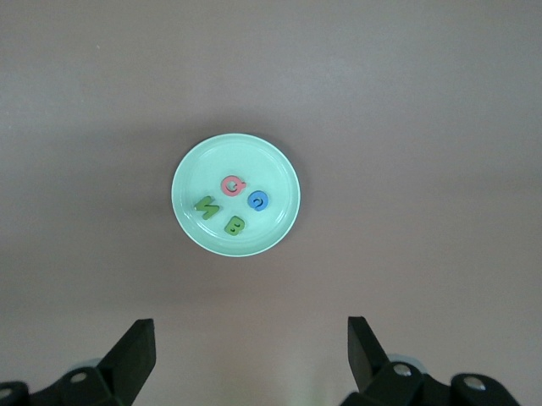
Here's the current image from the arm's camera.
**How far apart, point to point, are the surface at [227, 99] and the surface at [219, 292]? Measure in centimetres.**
~32.8 centimetres

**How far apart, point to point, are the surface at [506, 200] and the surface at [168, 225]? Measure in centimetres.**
~56.9 centimetres

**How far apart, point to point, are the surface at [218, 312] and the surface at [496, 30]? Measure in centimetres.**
~63.1 centimetres

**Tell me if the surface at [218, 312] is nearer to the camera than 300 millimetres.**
nope

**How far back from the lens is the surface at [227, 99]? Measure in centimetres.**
~49.0 centimetres

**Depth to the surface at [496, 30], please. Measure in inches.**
~18.6 inches

